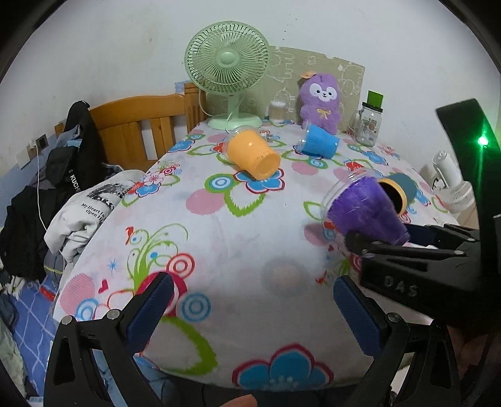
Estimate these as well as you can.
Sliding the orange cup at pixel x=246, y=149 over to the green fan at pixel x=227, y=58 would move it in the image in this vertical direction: up.
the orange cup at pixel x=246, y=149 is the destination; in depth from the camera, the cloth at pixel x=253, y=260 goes farther
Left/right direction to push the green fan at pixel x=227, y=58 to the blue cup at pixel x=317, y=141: right.
